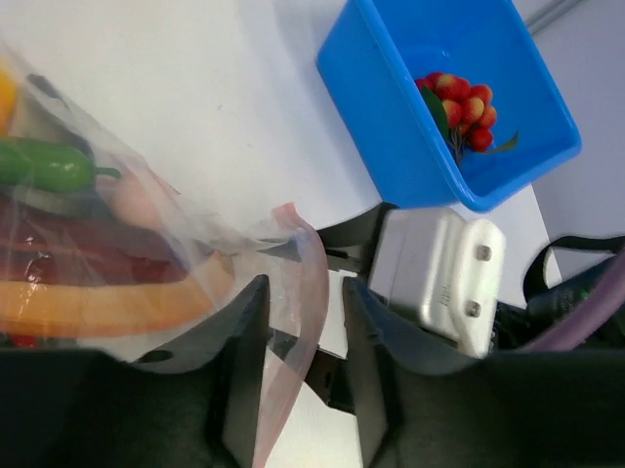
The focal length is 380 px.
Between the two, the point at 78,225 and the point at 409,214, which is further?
the point at 78,225

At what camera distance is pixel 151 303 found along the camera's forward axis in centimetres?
30.0

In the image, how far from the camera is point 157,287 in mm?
304

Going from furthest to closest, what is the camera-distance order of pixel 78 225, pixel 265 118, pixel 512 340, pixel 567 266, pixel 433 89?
pixel 567 266 → pixel 433 89 → pixel 265 118 → pixel 78 225 → pixel 512 340

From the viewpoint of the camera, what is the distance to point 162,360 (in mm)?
69

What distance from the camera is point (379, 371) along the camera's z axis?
0.080 metres

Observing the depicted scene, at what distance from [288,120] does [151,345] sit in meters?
0.288

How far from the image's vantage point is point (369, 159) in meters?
0.483

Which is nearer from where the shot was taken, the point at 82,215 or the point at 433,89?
the point at 82,215

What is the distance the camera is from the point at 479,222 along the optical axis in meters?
0.130

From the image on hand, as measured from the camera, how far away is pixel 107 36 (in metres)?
0.358

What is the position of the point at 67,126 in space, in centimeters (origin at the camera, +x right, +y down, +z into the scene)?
(-20.3, -9.2, 31.0)

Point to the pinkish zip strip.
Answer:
(316, 279)

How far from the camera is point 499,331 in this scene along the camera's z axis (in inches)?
7.65

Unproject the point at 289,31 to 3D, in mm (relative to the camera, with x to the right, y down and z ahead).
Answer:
(-32, -272, 498)

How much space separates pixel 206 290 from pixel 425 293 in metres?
0.250

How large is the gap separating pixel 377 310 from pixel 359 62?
0.396 meters

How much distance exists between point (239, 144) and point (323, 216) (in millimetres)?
121
